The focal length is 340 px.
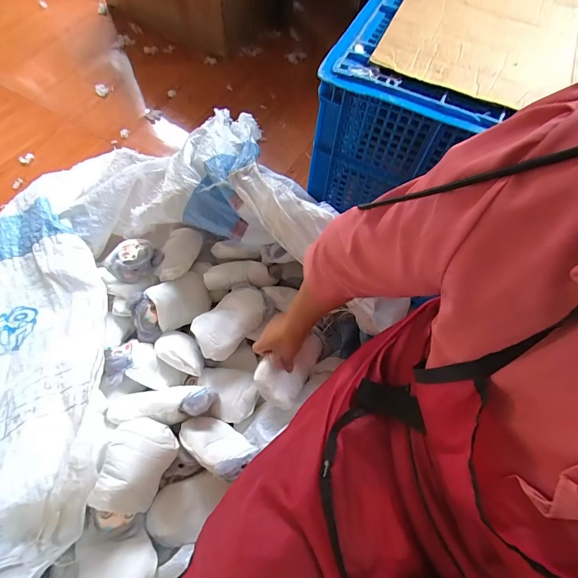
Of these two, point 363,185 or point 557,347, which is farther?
point 363,185

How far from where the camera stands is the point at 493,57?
53.3 cm

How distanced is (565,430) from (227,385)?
0.605 m

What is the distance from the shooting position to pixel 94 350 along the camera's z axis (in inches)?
23.87

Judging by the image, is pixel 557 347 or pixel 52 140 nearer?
pixel 557 347

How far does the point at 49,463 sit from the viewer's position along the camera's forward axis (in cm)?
50.0

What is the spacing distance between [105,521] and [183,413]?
0.189 metres

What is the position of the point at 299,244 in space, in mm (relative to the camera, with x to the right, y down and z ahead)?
(18, -76, 586)

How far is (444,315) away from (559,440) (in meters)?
0.097

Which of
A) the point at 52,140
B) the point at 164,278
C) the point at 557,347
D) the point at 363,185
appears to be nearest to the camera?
the point at 557,347

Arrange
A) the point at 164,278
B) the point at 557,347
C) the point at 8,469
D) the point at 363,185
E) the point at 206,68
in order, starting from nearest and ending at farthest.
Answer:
the point at 557,347, the point at 8,469, the point at 363,185, the point at 164,278, the point at 206,68

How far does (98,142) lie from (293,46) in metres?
0.889

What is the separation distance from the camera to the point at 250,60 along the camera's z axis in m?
1.357

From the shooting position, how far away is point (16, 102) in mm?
1138

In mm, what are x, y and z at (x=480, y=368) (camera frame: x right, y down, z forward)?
(132, 55, 236)

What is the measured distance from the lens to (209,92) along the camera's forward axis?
1.291 m

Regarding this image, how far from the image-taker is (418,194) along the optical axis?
259 mm

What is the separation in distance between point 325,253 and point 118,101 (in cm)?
116.5

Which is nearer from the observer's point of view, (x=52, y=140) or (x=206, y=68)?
(x=52, y=140)

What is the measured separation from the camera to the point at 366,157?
626 mm

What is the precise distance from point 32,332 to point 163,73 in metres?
1.222

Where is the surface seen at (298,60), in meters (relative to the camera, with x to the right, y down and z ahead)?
(0.039, -0.897, 1.340)

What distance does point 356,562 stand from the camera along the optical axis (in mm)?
344
